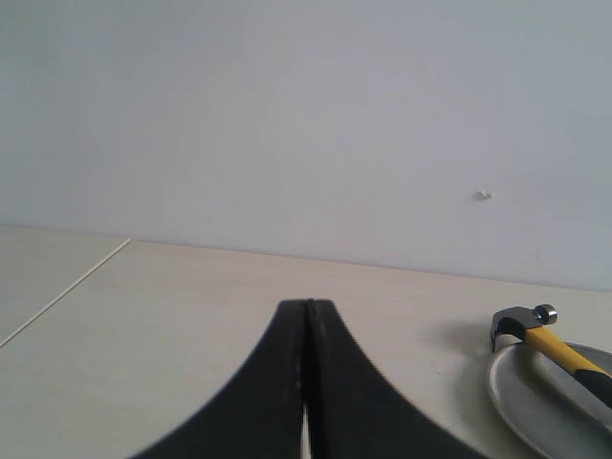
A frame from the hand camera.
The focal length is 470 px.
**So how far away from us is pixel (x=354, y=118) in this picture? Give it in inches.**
Approximately 24.3 in.

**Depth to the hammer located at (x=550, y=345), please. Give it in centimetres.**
The hammer located at (x=550, y=345) sits about 47.1 cm away.

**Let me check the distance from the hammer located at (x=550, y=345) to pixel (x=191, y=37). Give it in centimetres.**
Looks like 54.3 cm.

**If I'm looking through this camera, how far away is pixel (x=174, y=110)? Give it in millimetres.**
I'd say 648 mm.

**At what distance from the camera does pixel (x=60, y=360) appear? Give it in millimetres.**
Its depth is about 464 mm.

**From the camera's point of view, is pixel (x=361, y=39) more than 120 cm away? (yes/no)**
no

